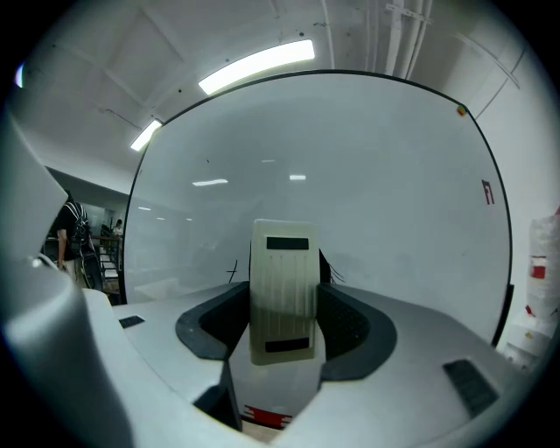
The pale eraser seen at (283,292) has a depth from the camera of 9cm.
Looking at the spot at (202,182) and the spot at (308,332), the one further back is the spot at (202,182).
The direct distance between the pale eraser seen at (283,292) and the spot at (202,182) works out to 25cm.
